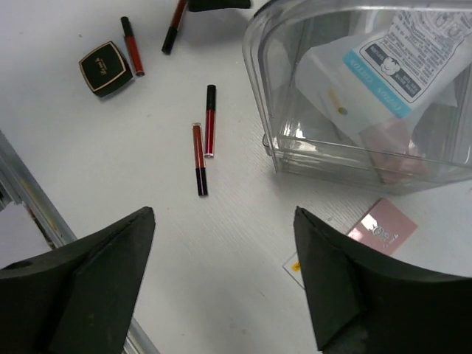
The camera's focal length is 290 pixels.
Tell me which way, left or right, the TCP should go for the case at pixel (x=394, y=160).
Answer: right
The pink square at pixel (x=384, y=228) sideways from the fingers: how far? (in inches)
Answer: 7.4 in right
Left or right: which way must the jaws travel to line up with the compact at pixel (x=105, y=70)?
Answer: left
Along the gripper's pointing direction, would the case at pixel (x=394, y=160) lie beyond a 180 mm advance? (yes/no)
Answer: no
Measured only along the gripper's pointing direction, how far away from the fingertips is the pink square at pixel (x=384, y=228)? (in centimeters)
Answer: about 9.8 cm
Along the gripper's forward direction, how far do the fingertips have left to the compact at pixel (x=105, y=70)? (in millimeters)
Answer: about 313 mm
